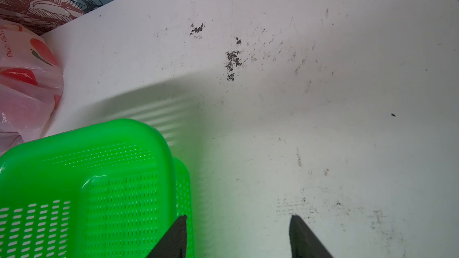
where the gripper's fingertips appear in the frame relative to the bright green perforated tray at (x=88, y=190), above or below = below
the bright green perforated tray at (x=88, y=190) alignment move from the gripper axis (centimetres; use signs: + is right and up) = [-24.8, -13.1]
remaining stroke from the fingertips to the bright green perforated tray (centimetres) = 14.9
